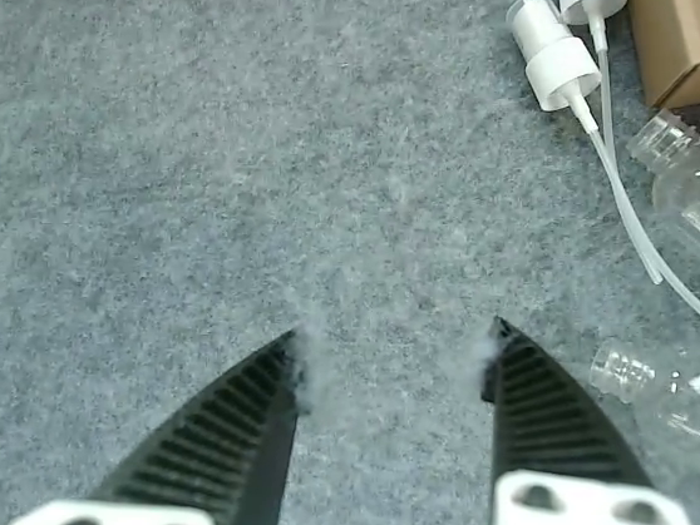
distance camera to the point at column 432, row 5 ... 23.2 cm
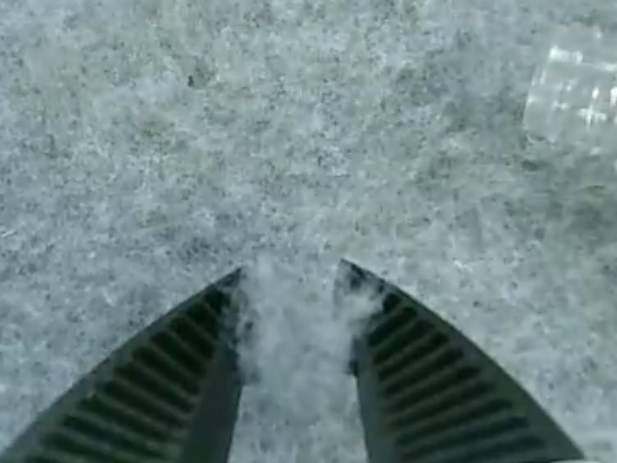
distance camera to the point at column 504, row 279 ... 13.8 cm
